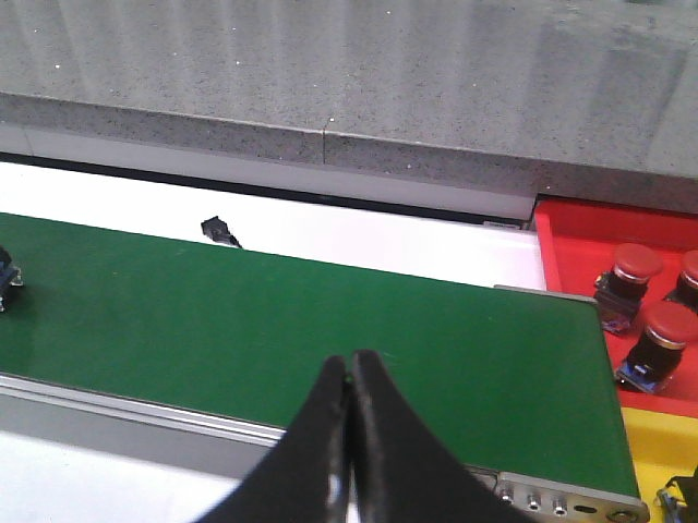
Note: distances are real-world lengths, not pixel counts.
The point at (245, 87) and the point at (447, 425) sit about 0.452 meters from each other.
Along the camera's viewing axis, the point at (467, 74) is 0.670 meters out.
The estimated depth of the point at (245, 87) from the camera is 0.619 meters.
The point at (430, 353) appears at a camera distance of 0.361 meters.
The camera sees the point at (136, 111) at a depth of 0.570 meters.
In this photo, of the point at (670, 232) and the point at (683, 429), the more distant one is the point at (670, 232).
